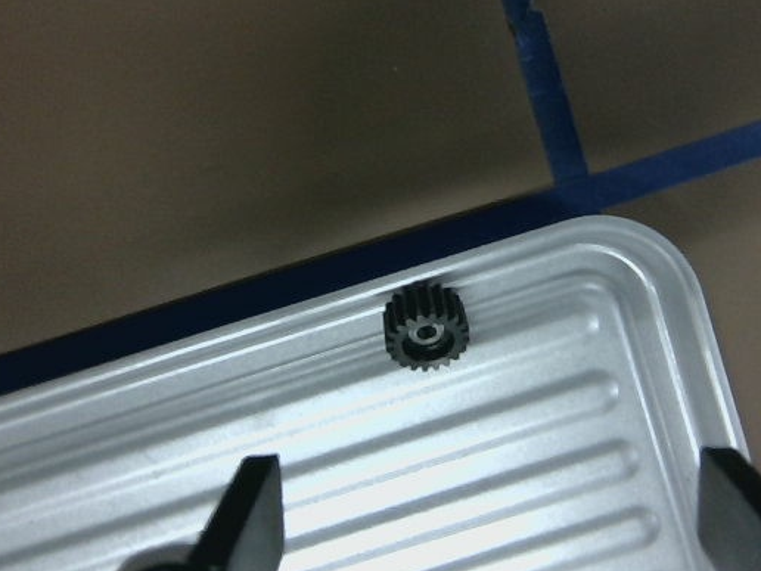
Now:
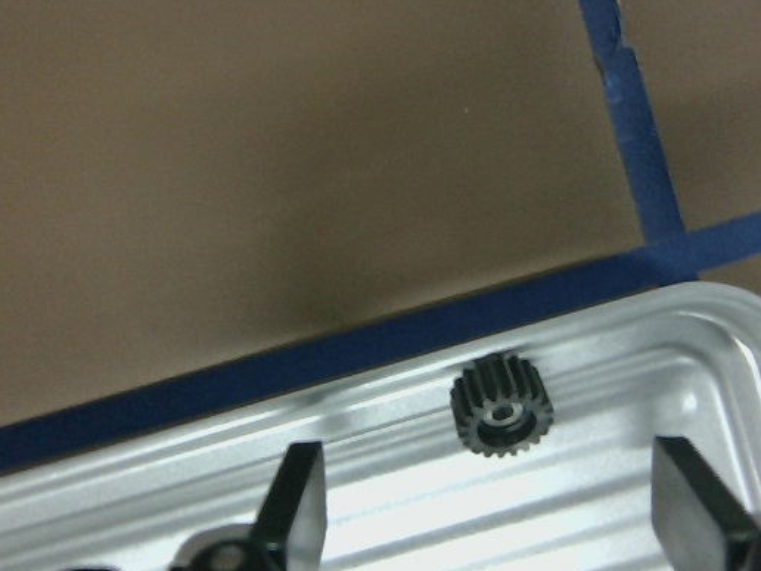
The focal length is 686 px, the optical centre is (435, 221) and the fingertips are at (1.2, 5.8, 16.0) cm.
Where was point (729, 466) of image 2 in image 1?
[631, 379]
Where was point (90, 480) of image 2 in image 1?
[69, 402]
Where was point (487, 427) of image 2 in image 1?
[413, 344]
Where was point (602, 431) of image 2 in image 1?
[518, 348]
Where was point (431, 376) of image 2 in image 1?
[367, 304]
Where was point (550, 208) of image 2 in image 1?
[471, 155]
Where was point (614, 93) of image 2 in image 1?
[525, 52]
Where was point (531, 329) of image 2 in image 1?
[452, 259]
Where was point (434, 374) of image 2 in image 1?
[369, 301]
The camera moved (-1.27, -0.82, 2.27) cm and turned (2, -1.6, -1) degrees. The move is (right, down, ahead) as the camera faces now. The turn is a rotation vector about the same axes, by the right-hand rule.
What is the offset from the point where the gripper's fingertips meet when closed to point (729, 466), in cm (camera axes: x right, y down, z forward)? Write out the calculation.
Same point in image 1: (631, 379)
Lens distortion: small
Corrected for the turn = (631, 379) rotated by (-2, 1.6, 1) degrees = (651, 410)
Shift in x = 651 − 729 = -78 px
Pixels from centre = 651 − 435 = 216 px
Depth = (focal length × move right − pixels from centre × move ahead) ÷ shift = (686 × (-1.27) − 216 × 2.27) ÷ (-78) = (-871.22 − 490.32) ÷ (-78) = -1361.54 ÷ (-78) = 17.5 cm
Right of the camera = (x − centre x) × depth ÷ focal length = (729 − 435) × 17.5 ÷ 686 = 7.5 cm
Down from the camera = (y − centre y) × depth ÷ focal length = (466 − 221) × 17.5 ÷ 686 = 6.2 cm
Offset = (right, down, depth) − fingertips = (7.5, 6.2, 17.5) − (1.2, 5.8, 16.0) = (6.3, 0.4, 1.5) cm
Between the fingers? no
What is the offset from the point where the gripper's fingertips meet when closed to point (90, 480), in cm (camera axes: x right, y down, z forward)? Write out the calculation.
Same point in image 1: (69, 402)
Lens distortion: small
Corrected for the turn = (69, 402) rotated by (-2, 1.6, 1) degrees = (87, 419)
Shift in y = 419 − 480 = -61 px
Pixels from centre = 419 − 221 = 198 px
Depth = (focal length × move down − pixels from centre × move ahead) ÷ shift = (686 × (-0.82) − 198 × 2.27) ÷ (-61) = (-562.52 − 449.46) ÷ (-61) = -1011.98 ÷ (-61) = 16.6 cm
Right of the camera = (x − centre x) × depth ÷ focal length = (90 − 435) × 16.6 ÷ 686 = -8.3 cm
Down from the camera = (y − centre y) × depth ÷ focal length = (480 − 221) × 16.6 ÷ 686 = 6.3 cm
Offset = (right, down, depth) − fingertips = (-8.3, 6.3, 16.6) − (1.2, 5.8, 16.0) = (-9.5, 0.5, 0.6) cm
Between the fingers? no
